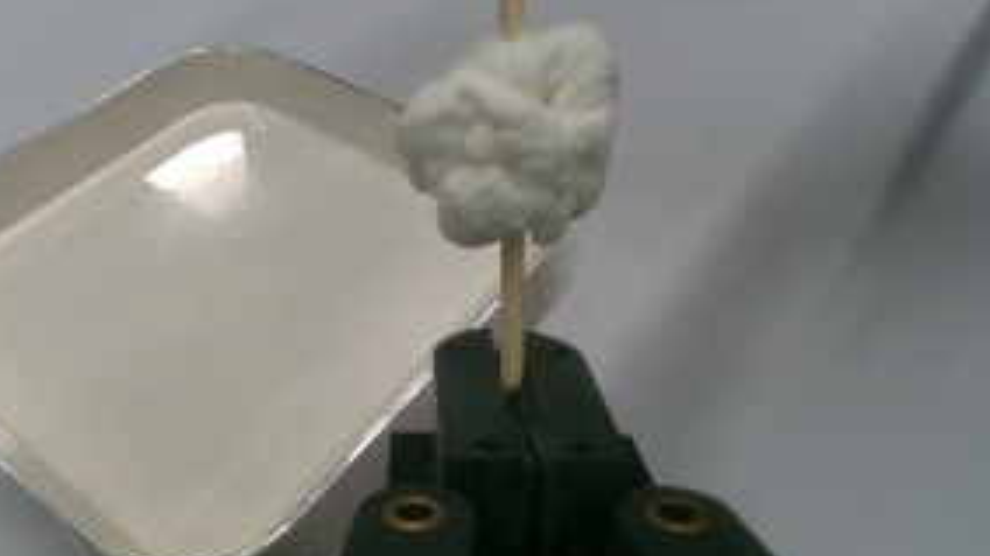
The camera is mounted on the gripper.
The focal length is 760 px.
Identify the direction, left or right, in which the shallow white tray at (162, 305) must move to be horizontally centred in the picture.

right

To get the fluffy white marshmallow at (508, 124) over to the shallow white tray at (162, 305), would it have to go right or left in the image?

left

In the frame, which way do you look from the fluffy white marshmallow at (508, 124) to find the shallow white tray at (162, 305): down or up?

down

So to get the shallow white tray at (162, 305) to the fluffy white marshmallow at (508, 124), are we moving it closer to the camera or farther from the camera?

closer

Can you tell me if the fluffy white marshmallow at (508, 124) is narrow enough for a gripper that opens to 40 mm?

yes

